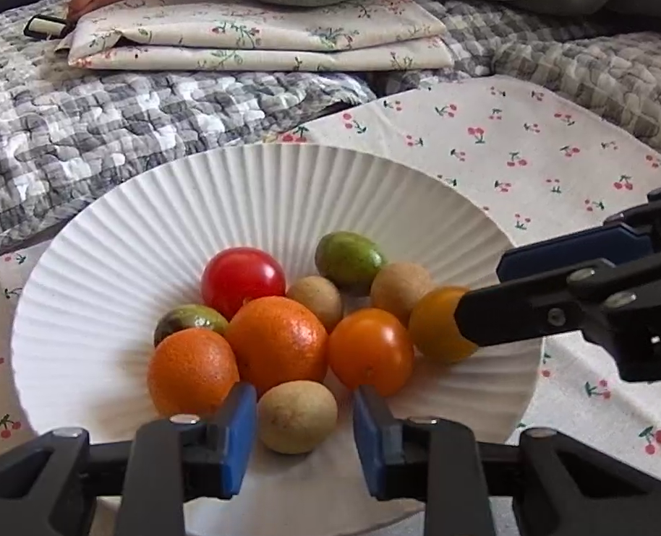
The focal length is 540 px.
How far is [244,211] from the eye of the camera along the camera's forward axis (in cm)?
27.6

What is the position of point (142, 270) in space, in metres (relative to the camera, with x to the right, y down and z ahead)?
(-0.088, 0.001, 0.243)

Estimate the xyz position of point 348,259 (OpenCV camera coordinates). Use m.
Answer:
(0.008, -0.004, 0.235)

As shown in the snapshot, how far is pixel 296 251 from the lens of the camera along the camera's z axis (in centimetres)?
26.9

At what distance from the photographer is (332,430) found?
0.180 m

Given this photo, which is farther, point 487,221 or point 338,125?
point 338,125

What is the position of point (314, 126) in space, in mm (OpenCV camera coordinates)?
(-10, -93, 346)

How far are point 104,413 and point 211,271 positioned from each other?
7.8 centimetres

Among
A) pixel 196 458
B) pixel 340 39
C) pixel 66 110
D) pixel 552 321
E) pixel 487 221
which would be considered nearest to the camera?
pixel 196 458

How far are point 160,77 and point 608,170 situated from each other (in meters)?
0.320

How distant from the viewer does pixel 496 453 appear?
10.2 centimetres

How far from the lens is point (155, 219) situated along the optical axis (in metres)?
0.259

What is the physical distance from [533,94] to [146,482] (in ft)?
1.360

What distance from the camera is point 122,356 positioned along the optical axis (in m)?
0.208

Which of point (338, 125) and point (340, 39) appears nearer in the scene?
point (338, 125)

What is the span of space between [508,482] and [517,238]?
0.737 feet

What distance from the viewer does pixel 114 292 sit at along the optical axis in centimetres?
22.8

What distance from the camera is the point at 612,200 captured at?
31.8 cm

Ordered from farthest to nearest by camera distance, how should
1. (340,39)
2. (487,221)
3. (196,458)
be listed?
(340,39) → (487,221) → (196,458)

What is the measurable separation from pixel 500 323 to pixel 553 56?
36.0 centimetres

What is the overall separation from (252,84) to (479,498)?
34.5 cm

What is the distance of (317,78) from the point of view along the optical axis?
0.377 meters

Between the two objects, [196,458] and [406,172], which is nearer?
[196,458]
